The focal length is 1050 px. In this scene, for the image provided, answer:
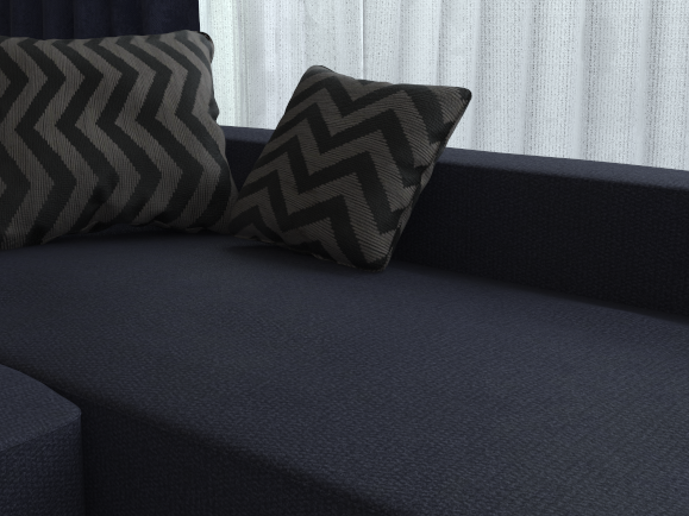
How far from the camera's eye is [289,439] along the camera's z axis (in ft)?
4.03

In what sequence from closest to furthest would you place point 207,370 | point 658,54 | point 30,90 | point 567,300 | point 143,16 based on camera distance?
point 207,370 < point 567,300 < point 30,90 < point 658,54 < point 143,16

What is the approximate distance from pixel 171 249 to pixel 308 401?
817 mm

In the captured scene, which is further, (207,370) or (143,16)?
(143,16)

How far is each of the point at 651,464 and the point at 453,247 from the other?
85cm

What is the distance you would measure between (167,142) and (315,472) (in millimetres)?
1143

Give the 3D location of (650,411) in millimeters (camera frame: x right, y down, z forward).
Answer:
(363, 182, 1299)

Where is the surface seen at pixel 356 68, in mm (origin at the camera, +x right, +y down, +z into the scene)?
(32, -520, 2865)

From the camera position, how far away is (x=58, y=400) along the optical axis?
1.38m

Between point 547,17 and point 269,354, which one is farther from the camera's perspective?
point 547,17

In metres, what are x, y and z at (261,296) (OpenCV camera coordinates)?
(-0.13, 0.06, 1.67)

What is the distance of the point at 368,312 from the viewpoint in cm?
162

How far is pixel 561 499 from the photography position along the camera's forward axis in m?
1.10

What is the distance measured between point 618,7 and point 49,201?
1325 mm

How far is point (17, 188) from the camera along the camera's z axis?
80.3 inches

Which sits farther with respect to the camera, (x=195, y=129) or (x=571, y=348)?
(x=195, y=129)

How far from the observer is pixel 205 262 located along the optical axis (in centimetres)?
191

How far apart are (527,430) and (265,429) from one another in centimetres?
30

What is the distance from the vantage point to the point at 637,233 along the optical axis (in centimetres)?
176

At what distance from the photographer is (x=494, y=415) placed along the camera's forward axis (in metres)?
1.27

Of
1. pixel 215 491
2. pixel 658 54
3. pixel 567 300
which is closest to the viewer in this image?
pixel 215 491

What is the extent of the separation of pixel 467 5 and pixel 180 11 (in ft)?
3.20

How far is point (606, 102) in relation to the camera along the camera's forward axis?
2432 millimetres
